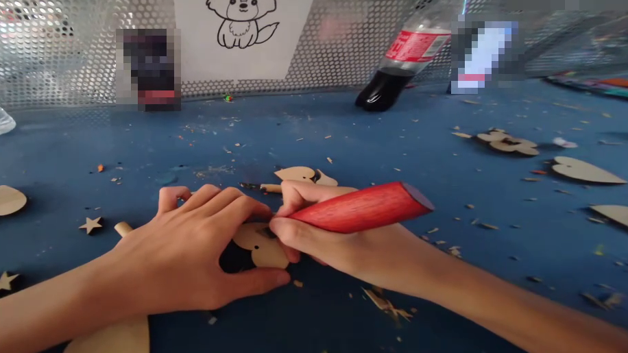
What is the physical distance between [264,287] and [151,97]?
0.42 m

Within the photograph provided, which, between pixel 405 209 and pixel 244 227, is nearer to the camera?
pixel 405 209

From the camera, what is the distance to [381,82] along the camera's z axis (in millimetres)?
442

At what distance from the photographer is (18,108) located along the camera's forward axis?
0.707 ft

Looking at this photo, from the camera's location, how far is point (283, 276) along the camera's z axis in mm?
189

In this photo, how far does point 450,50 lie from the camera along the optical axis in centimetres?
63.4

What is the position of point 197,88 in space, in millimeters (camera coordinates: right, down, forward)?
(-207, -228, 362)

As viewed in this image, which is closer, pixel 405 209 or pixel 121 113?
pixel 405 209

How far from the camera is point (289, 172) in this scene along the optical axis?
0.29m

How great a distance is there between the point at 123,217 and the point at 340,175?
266 millimetres

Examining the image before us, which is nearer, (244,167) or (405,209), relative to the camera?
(405,209)

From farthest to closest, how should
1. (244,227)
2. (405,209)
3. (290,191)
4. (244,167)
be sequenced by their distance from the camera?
1. (244,167)
2. (244,227)
3. (290,191)
4. (405,209)

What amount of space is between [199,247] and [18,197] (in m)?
0.23

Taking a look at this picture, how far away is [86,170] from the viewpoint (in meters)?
0.19

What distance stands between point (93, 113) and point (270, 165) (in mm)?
358

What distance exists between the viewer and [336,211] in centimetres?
16.2

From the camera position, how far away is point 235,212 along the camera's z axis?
16.9 centimetres

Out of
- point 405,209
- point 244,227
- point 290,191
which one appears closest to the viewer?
point 405,209

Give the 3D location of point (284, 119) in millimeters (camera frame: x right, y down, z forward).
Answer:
(-47, -135, 398)

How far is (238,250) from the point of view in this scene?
0.20 m

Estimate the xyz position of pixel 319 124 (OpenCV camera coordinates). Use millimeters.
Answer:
(10, -119, 411)

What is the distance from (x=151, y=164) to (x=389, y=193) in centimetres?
25.5

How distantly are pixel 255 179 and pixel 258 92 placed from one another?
0.30 metres
